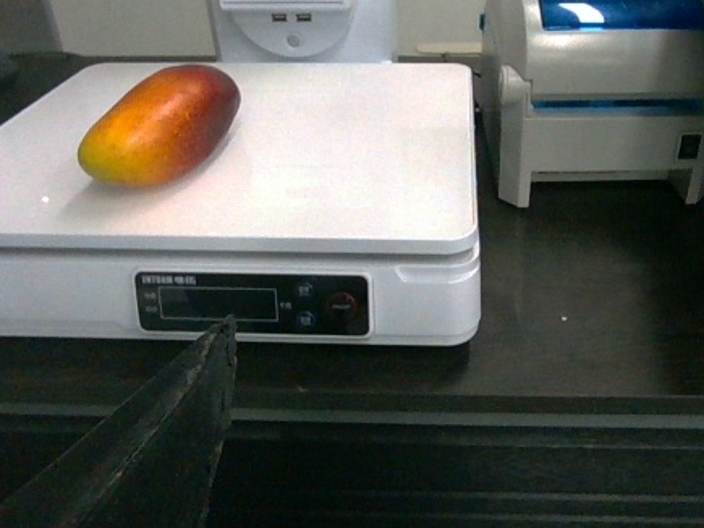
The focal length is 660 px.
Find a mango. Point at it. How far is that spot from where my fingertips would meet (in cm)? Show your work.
Where the fingertips would meet: at (494, 341), depth ≈ 10.1 cm
Mango: at (157, 127), depth ≈ 37.6 cm
Ahead = object depth − fingertip depth = 37.6 − 10.1 = 27.5 cm
Right of the fingertips ≈ -17.0 cm
Down from the fingertips ≈ -6.1 cm
Total distance = √(ahead² + right² + down²) = √(27.5² + (-17.0)² + (-6.1)²) = 32.9 cm
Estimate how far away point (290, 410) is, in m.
0.375
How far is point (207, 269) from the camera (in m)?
0.358
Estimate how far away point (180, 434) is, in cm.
8.2
